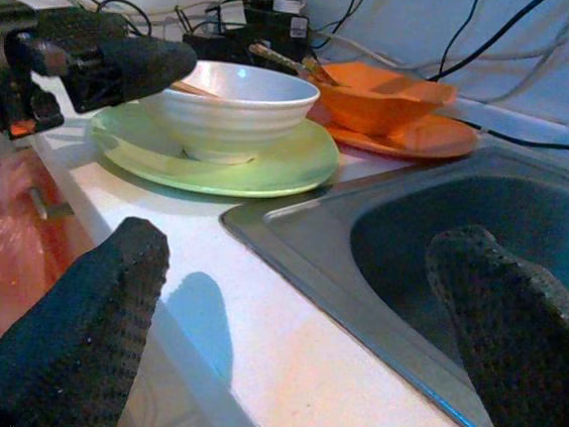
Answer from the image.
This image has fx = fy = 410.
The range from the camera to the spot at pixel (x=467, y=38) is 21.7 inches.
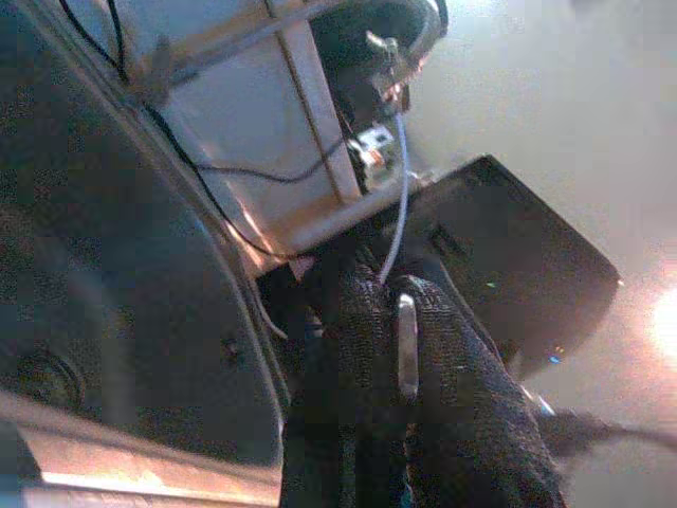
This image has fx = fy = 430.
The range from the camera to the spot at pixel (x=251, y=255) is 26.0 inches.
